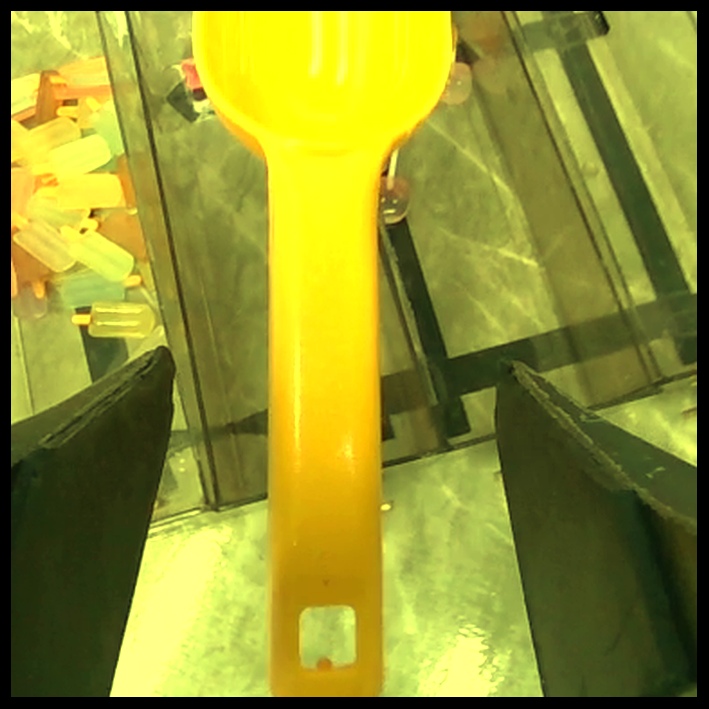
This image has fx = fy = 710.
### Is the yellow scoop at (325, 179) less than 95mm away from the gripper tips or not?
yes

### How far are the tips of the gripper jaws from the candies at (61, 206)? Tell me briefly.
It measures 219mm.

